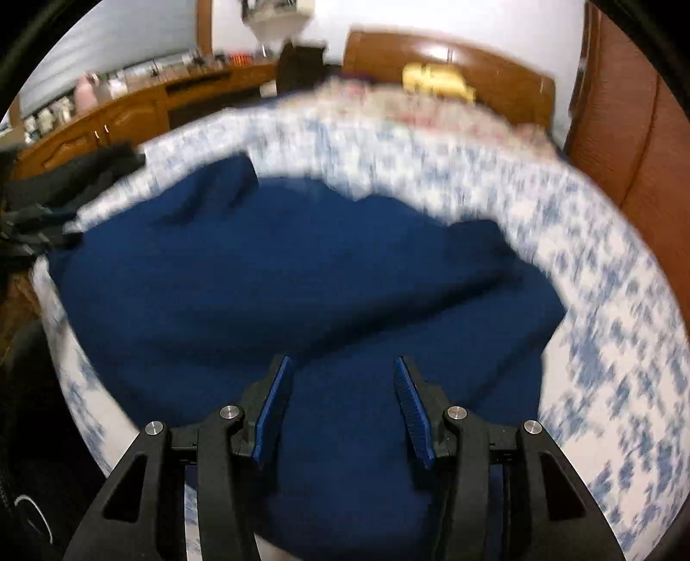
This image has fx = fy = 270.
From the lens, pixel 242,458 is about 0.060 metres away.
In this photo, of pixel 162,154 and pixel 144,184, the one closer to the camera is pixel 144,184.
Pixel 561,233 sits 0.308 metres from the camera.
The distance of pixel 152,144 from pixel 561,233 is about 1.000 metres.
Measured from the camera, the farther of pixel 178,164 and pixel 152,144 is pixel 152,144.
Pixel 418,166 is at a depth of 0.434 metres.
